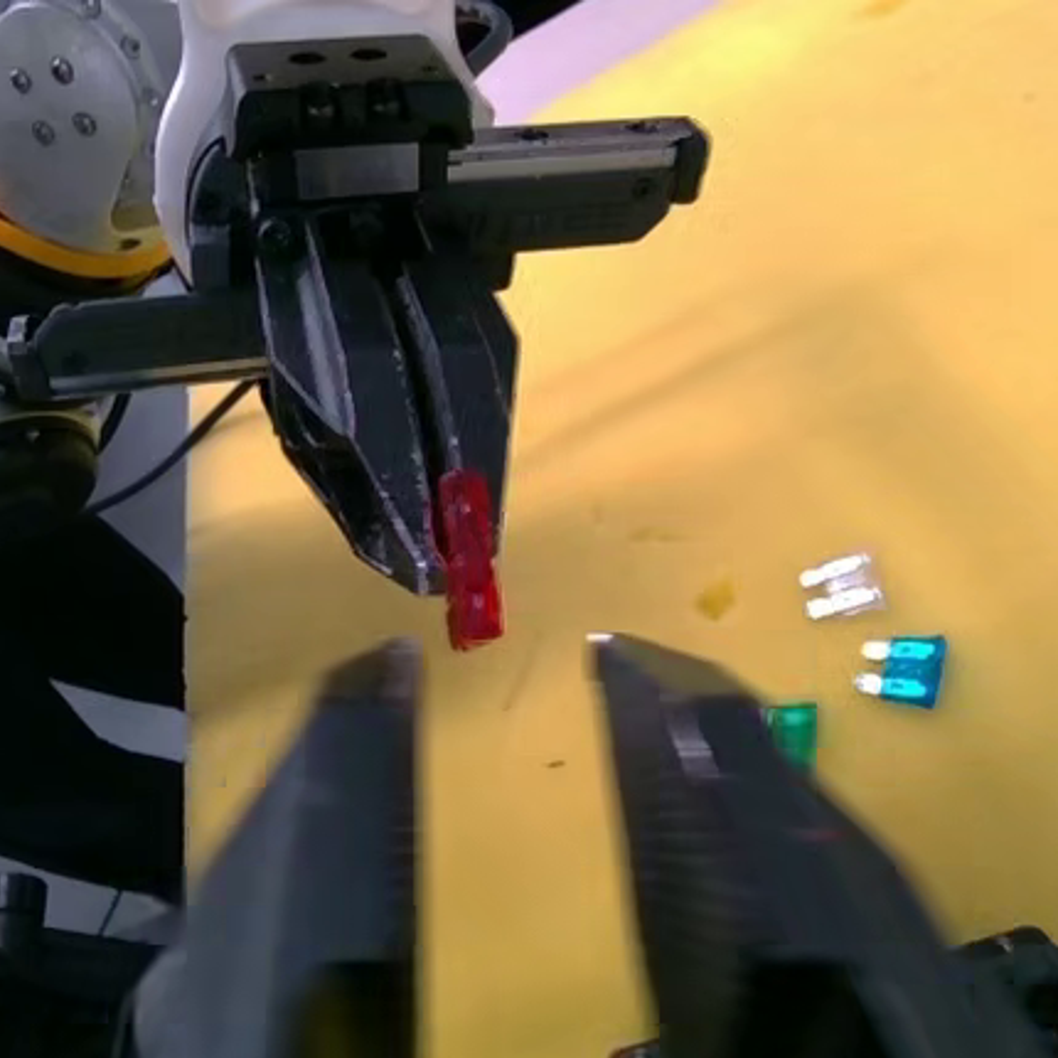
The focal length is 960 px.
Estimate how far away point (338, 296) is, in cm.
14.6
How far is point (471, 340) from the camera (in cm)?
14.5
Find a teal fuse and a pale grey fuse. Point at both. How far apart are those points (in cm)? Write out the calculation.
Teal fuse: at (909, 672), depth ≈ 22.8 cm
Pale grey fuse: at (842, 589), depth ≈ 25.5 cm
Gap across the image ≈ 2.1 cm
Depth gap = 25.5 - 22.8 = 2.7 cm
Total distance = √(gap across the image² + depth gap²) = √(2.1² + 2.7²) = 3.4 cm
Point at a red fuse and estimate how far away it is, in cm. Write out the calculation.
Location: (471, 557)
Edges: (459, 471), (477, 645)
Apparent size = √((477 - 459)² + (645 - 471)²) = 175 px
True size ≈ 2.2 cm
Distance from the camera = focal length × true size / apparent size = 960 × 2.2 / 175 = 12.1 cm
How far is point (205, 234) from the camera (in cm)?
16.7
